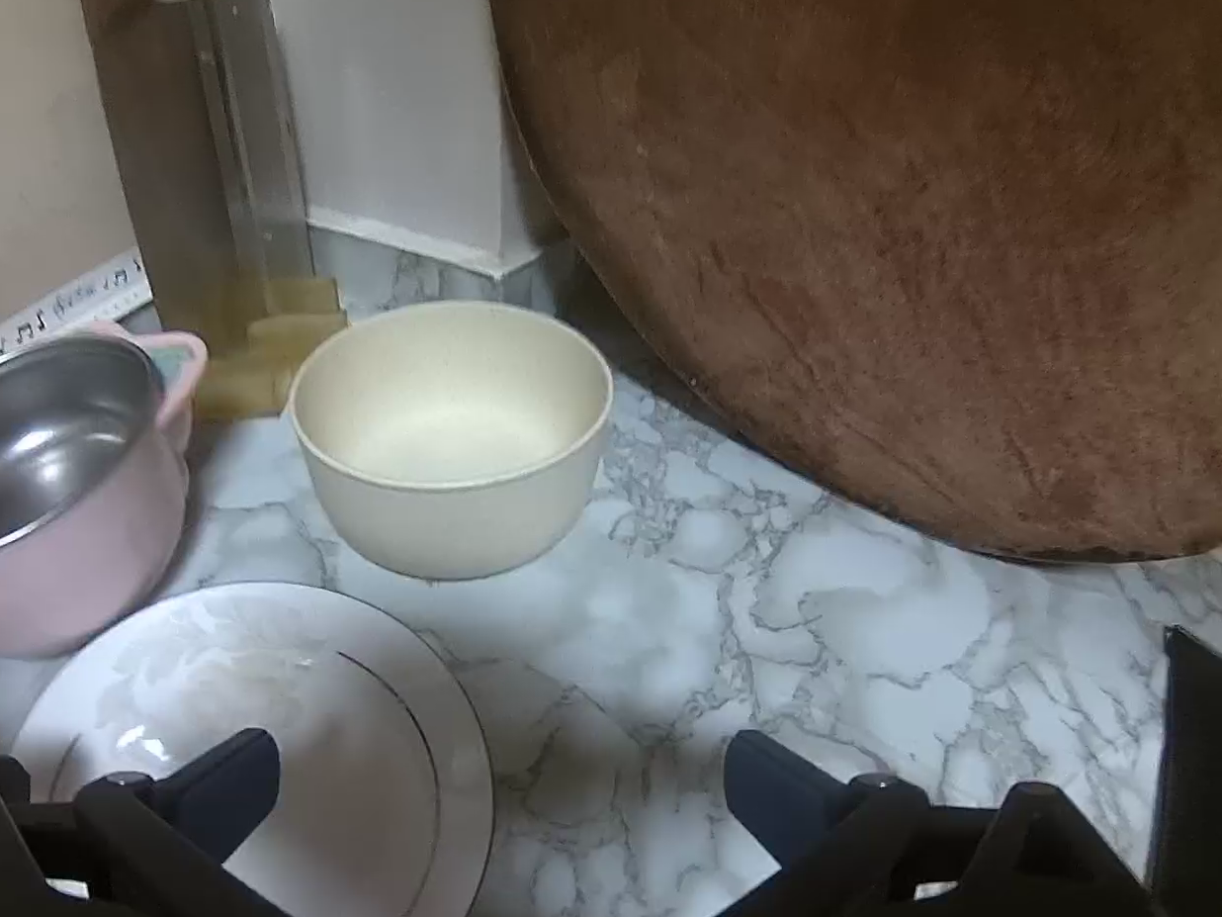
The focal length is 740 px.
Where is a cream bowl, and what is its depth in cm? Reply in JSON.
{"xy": [452, 435], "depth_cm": 31.2}
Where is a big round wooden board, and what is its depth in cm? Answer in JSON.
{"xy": [916, 208], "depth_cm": 19.6}
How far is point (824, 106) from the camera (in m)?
0.190
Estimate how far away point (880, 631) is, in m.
0.252
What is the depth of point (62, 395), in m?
0.258
